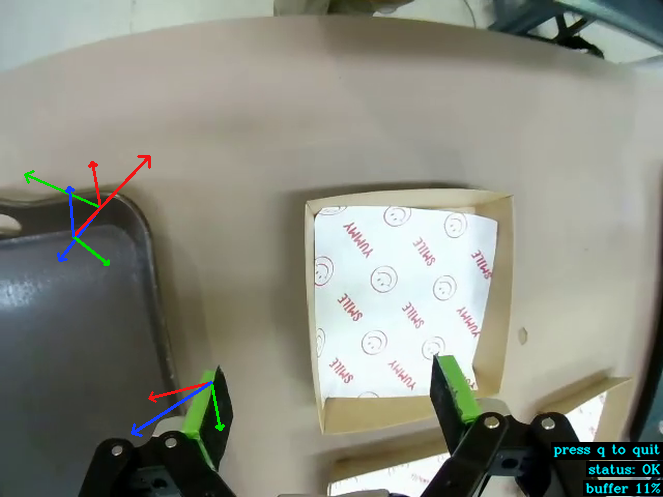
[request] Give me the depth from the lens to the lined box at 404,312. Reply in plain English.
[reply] The photo places the lined box at 404,312 at a depth of 0.244 m.
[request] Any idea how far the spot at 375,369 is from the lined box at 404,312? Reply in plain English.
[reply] Going straight from the spot at 375,369 to the lined box at 404,312 covers 0.044 m.
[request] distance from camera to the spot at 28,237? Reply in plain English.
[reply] The depth of the spot at 28,237 is 0.188 m.
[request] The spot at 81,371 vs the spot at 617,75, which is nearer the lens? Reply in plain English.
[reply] Between the spot at 81,371 and the spot at 617,75, the one closer to the camera is the spot at 81,371.
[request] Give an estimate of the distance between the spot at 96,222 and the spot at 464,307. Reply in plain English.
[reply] Straight-line distance, the spot at 96,222 to the spot at 464,307: 0.248 m.
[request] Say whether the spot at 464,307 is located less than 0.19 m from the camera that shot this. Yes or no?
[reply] no
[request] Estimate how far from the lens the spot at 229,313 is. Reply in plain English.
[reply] From the viewpoint of this photo, the spot at 229,313 is 0.223 m away.
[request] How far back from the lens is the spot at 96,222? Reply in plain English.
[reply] The depth at the spot at 96,222 is 0.195 m.
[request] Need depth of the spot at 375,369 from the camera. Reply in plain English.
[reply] The depth of the spot at 375,369 is 0.246 m.
